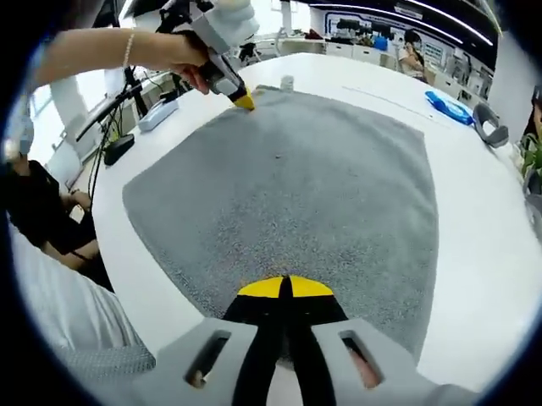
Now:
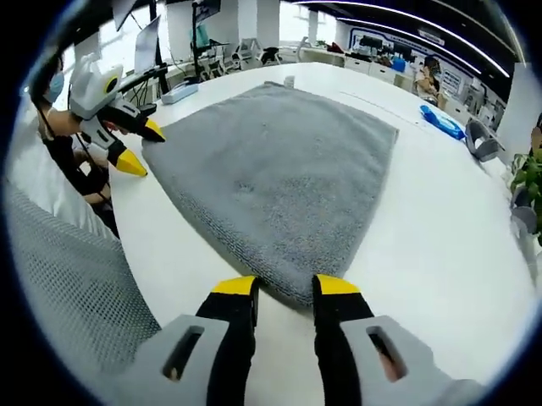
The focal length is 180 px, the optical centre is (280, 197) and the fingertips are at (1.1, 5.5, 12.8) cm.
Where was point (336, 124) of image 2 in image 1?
[363, 141]
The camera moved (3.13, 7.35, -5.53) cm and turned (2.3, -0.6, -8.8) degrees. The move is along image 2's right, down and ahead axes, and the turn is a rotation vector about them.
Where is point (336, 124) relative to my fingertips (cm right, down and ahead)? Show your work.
Match in image 1: (363, 141)
Lens distortion: too large to triangulate
Depth: about 27.4 cm
Right of the camera: about 9.4 cm
Down from the camera: about -12.2 cm
Offset = (right, down, depth) - fingertips = (9.4, -12.2, 27.4) - (1.1, 5.5, 12.8) = (8.3, -17.7, 14.6) cm
Would the fingertips close on that exact spot? no
